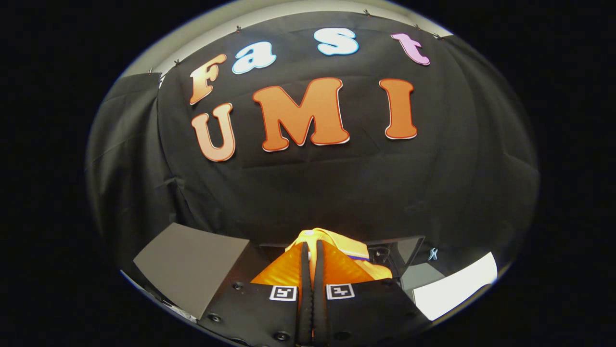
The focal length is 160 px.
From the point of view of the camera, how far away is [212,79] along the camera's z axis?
54.7 centimetres

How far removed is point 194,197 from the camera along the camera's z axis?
82.3 centimetres

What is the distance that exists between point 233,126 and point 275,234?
2.426 feet

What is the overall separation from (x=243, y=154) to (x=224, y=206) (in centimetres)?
42.6

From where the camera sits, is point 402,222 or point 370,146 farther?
point 402,222

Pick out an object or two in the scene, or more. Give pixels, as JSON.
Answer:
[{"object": "grey flat panel", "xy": [190, 267]}, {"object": "crumpled yellow-orange cloth garment", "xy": [337, 243]}]

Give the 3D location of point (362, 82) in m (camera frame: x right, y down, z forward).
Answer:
(0.224, -0.481, 0.540)

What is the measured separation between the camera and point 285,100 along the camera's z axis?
59.1 centimetres

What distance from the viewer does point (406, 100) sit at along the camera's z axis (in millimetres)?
543

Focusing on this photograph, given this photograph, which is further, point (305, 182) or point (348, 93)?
point (305, 182)

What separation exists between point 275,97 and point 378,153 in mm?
540

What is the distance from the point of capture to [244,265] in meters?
0.29

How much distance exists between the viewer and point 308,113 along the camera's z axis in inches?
23.95

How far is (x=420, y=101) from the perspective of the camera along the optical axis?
0.53 meters

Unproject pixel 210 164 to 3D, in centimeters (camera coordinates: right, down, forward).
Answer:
(-58.8, -8.4, 75.3)

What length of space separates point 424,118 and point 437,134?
0.12 m

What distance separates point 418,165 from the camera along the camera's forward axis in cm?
64.5
